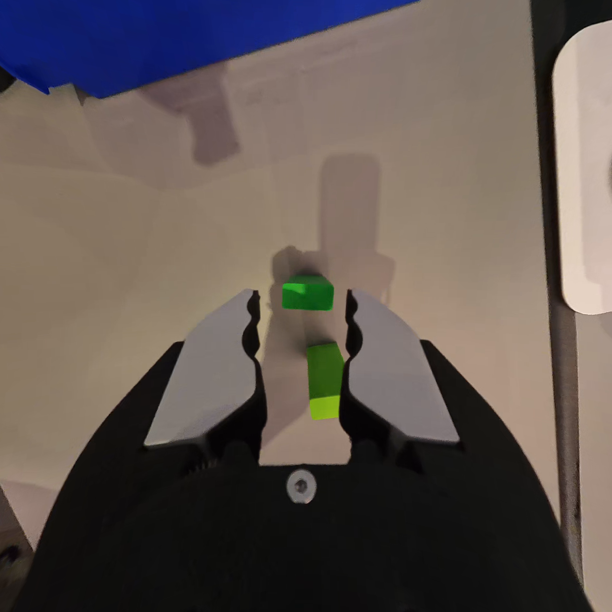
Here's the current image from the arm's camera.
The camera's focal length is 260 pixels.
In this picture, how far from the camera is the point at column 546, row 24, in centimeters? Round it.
Around 20 cm.
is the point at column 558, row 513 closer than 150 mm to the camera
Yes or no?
No.
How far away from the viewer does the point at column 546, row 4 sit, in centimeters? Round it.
Around 19 cm.
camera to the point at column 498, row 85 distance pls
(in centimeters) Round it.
Approximately 21 cm.
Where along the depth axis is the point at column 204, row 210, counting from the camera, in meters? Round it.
I'd estimate 0.22 m.
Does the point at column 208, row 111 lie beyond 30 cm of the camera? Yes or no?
No.
